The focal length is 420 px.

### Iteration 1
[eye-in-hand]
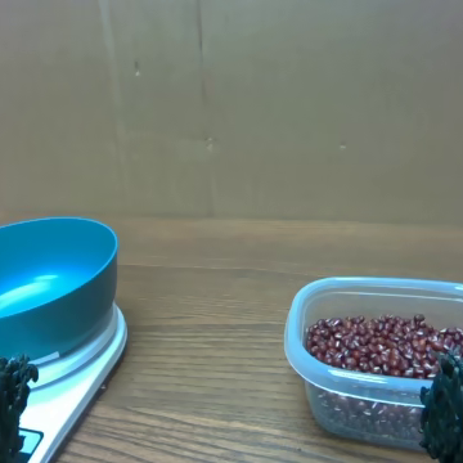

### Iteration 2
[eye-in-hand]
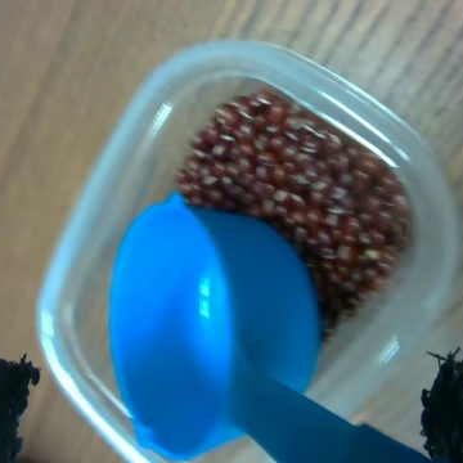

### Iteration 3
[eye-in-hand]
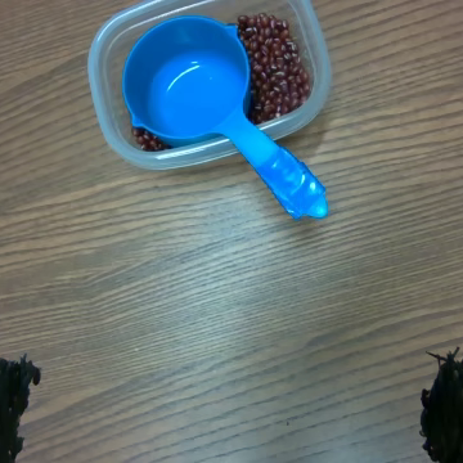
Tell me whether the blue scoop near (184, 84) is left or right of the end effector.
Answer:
Left
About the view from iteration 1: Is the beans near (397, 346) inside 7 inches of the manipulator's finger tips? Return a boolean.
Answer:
False
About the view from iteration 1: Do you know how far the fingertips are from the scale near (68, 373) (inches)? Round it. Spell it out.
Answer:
Eleven inches
